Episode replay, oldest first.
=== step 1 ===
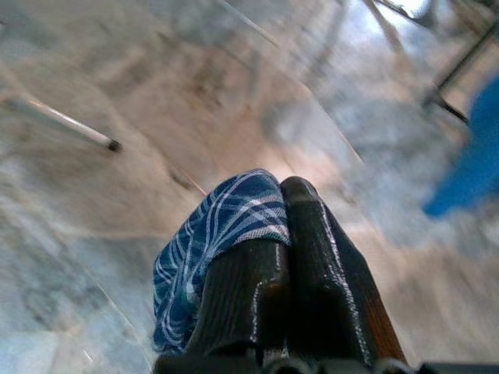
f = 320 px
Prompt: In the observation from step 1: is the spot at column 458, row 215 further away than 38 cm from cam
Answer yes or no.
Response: Yes

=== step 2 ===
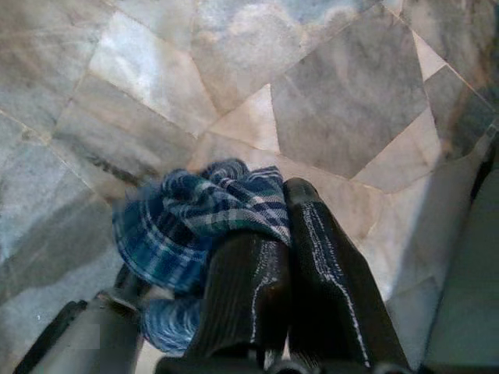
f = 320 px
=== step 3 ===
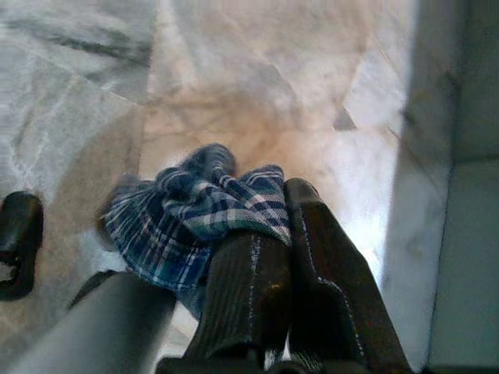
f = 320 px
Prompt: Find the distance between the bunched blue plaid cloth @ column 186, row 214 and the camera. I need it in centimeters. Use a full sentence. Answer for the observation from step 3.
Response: Relative to the camera, the bunched blue plaid cloth @ column 186, row 214 sits at a depth of 8.8 cm.

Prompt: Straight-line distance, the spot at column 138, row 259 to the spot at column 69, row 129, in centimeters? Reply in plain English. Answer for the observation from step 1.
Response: Straight-line distance, the spot at column 138, row 259 to the spot at column 69, row 129: 40.4 cm.

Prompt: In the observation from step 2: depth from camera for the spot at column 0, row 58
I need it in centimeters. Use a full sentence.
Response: Relative to the camera, the spot at column 0, row 58 sits at a depth of 60.5 cm.

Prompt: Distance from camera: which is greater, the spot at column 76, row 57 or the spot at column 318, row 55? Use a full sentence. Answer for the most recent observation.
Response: Between the spot at column 76, row 57 and the spot at column 318, row 55, the one lying at greater depth is the spot at column 318, row 55.

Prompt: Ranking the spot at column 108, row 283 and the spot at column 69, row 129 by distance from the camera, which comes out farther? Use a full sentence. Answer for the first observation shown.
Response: Ranking the spot at column 108, row 283 and the spot at column 69, row 129 by depth, the farther comes out as the spot at column 69, row 129.

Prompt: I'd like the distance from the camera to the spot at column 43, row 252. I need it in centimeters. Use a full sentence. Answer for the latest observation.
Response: The spot at column 43, row 252 appears at a camera distance of 58.6 cm.

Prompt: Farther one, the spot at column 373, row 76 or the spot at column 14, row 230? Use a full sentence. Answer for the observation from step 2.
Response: Depth comparison of the spot at column 373, row 76 and the spot at column 14, row 230: the farther is the spot at column 373, row 76.

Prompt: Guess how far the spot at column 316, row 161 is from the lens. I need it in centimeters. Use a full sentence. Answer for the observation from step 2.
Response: The spot at column 316, row 161 sits 76.8 cm from the camera.

